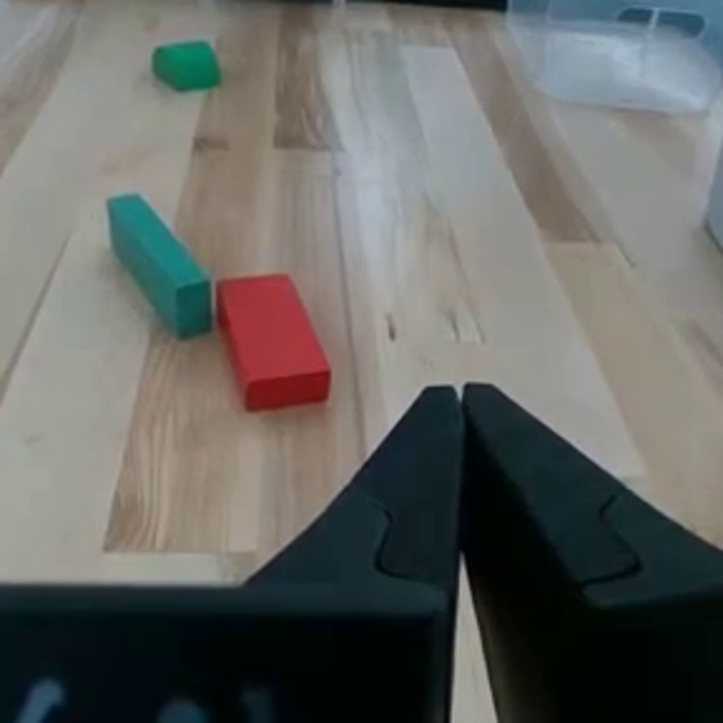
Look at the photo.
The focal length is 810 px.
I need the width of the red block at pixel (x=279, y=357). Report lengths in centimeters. 3
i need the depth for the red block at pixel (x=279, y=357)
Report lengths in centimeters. 29
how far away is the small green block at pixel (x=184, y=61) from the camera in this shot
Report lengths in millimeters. 501
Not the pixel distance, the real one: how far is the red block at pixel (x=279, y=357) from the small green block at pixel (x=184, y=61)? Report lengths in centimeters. 28
